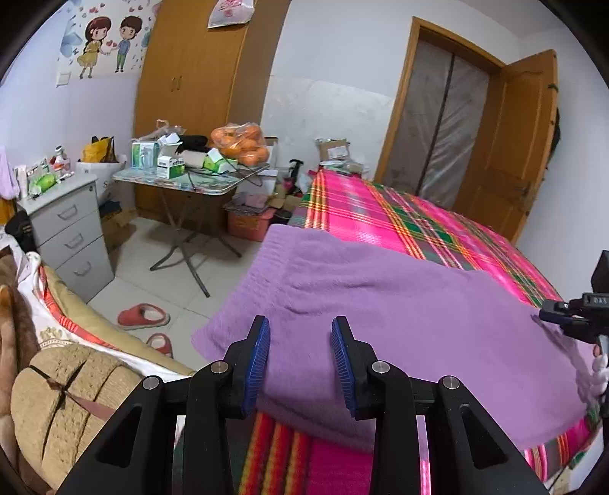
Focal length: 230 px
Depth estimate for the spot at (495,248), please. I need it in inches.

18 in

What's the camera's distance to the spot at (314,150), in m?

1.63 m

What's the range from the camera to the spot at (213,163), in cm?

86 cm

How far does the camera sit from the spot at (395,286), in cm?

20 cm

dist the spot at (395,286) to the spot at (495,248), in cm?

50 cm

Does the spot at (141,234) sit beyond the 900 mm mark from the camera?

yes

